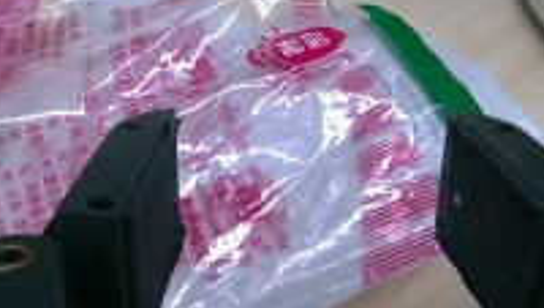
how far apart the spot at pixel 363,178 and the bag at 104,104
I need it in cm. 7.0
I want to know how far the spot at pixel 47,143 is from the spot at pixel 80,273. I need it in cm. 8.7
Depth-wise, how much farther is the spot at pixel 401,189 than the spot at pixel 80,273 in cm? 7.2
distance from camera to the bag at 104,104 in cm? 15.6
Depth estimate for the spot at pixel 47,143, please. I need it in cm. 15.3
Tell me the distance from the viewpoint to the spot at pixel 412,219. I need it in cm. 14.1
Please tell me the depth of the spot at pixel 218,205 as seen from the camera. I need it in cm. 15.2
